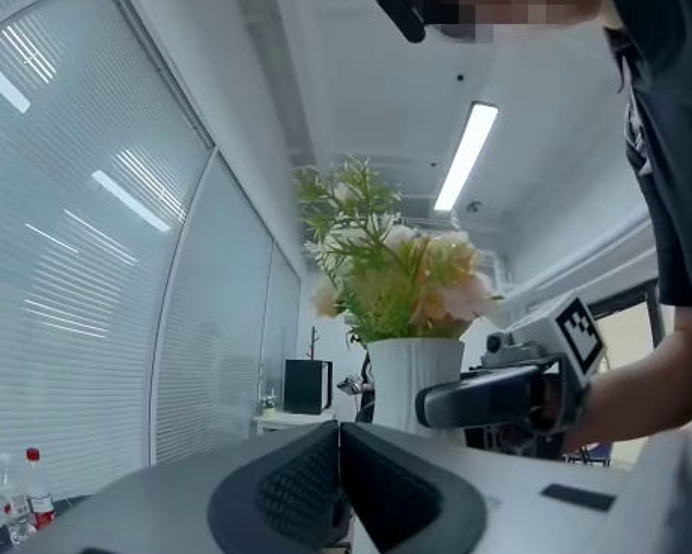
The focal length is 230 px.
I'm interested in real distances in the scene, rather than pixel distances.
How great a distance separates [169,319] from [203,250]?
0.435 m

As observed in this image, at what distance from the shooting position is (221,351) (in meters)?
1.218

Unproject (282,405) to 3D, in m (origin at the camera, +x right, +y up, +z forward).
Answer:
(-0.628, -1.252, 1.947)

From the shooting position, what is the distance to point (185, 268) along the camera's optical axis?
969 mm

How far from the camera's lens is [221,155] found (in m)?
1.249

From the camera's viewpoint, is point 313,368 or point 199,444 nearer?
point 199,444

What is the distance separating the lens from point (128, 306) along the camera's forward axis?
0.642 meters

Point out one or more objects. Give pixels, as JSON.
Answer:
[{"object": "vase", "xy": [417, 378]}]

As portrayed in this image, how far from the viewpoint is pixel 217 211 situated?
1.248m

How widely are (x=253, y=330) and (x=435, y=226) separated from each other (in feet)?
8.899

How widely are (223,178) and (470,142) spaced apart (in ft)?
5.895

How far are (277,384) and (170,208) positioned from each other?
1.851 m

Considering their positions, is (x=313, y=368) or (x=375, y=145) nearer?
(x=313, y=368)

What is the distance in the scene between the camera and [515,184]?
8.147 feet

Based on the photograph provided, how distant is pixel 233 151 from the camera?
54.90 inches

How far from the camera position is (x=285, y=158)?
7.870ft

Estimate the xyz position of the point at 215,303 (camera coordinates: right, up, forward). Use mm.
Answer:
(-762, -139, 1210)

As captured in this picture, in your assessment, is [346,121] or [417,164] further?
[417,164]
